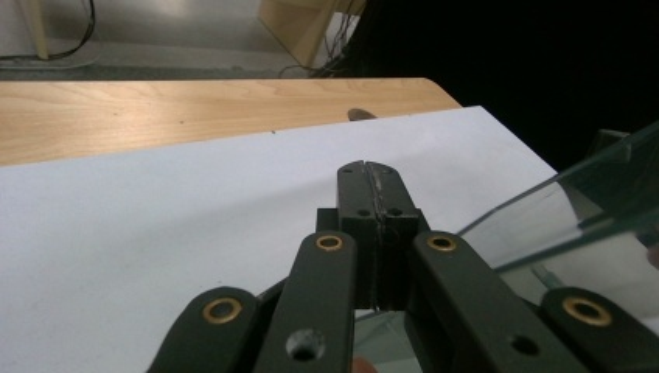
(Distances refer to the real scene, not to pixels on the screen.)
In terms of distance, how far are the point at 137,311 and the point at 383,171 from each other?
13.1 cm

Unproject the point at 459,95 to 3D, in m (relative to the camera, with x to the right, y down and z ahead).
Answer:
(0.415, -0.285, 1.061)

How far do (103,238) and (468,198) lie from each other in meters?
0.307

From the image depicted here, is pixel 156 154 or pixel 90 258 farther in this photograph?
pixel 156 154

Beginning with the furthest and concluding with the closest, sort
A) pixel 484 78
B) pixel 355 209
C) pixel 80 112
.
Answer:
pixel 484 78 → pixel 80 112 → pixel 355 209

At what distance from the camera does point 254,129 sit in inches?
12.16

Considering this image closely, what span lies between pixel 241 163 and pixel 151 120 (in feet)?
0.287

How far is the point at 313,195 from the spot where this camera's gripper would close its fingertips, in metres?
0.143

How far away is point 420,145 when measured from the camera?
0.370m

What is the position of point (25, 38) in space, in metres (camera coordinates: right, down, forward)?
(-1.105, -0.540, 1.224)

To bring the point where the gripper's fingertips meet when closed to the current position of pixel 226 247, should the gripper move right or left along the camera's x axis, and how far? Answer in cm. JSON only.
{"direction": "left", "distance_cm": 7.0}

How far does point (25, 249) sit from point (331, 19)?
1835 millimetres

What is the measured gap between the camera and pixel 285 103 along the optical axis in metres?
0.359

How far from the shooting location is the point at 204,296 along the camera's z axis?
0.062m

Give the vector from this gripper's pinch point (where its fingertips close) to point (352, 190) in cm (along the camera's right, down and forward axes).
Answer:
(-0.4, -0.5, -1.2)

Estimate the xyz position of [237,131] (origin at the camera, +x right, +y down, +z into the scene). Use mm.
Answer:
(-81, -48, 299)

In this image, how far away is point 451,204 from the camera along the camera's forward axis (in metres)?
0.320

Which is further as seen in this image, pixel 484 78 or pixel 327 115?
pixel 484 78

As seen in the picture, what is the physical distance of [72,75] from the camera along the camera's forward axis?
1.188 meters

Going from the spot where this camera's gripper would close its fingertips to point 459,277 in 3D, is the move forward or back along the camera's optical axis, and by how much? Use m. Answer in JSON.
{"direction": "back", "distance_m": 0.050}

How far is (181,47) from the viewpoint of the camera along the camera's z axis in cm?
156.0

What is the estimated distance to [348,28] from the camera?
1693mm

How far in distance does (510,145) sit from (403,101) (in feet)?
0.537

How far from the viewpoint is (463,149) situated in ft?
1.334

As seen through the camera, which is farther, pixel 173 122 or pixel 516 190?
pixel 516 190

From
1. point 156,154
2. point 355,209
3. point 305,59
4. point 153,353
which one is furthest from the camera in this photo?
point 305,59

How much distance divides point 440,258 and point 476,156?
377 mm
